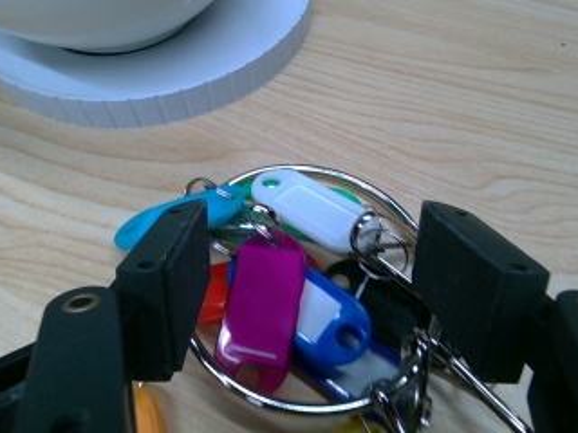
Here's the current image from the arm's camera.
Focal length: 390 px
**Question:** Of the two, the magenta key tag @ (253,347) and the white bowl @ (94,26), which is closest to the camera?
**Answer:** The magenta key tag

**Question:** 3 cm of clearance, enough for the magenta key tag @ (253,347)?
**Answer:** Yes

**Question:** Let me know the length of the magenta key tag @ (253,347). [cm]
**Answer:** 4.5 cm

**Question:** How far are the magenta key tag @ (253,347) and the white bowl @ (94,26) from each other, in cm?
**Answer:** 11.6 cm

